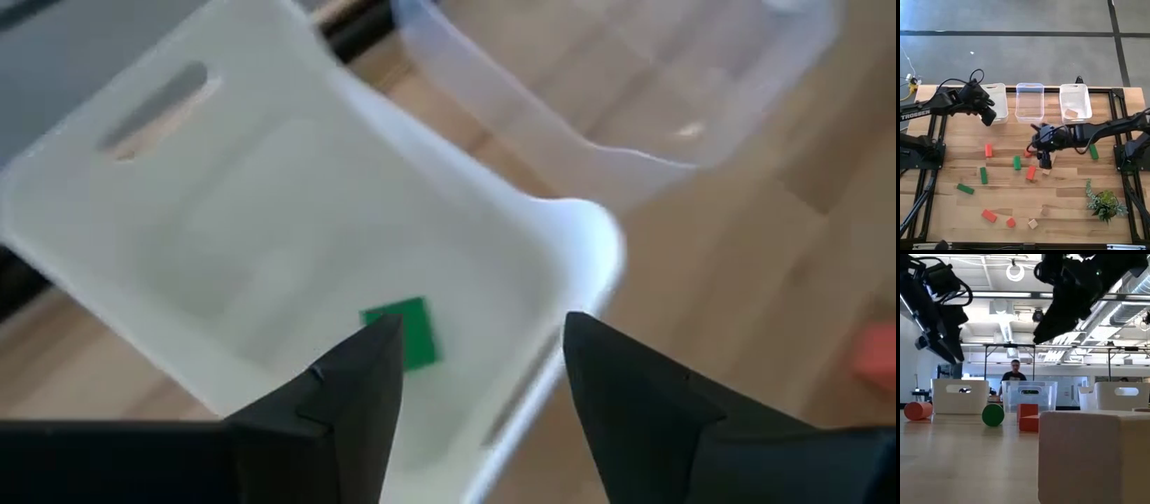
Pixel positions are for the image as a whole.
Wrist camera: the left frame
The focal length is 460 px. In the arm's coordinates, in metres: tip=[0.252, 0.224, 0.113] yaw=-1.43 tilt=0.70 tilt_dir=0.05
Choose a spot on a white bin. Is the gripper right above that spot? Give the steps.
White bin: at (281, 252)
Spot straight below the gripper: (453, 378)
Gap right in the picture: about -0.091 m
Gap up in the picture: about 0.063 m
Picture right, in the arm's axes = (cos(yaw), sin(yaw)) = (cos(-1.43), sin(-1.43)) = (0.140, -0.990)
Picture up, in the arm's axes = (-sin(yaw), cos(yaw)) = (0.990, 0.140)
Move = gap right * picture right + gap up * picture up = -0.091 * (0.140, -0.990) + 0.063 * (0.990, 0.140) = (0.050, 0.099) m
New position = tip + move = (0.252, 0.224) + (0.050, 0.099) = (0.302, 0.323) m
Length of the move = sqrt(0.050^2 + 0.099^2) = 0.111 m
Lined up (within 0.02 m)? 0.111 >= 0.02, so no
